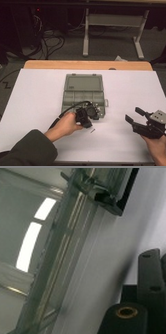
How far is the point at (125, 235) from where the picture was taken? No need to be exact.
It's about 109 millimeters away.
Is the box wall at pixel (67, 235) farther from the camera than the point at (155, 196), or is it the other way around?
The point at (155, 196) is the more distant one.
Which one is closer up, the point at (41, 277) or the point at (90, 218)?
Going with the point at (41, 277).
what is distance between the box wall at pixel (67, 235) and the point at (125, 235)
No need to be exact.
About 39 millimeters apart.
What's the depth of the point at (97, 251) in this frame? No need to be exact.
112 millimeters.
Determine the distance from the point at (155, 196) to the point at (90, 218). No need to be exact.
The distance is about 29 millimeters.
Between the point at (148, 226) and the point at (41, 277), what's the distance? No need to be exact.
About 53 millimeters, straight-line.
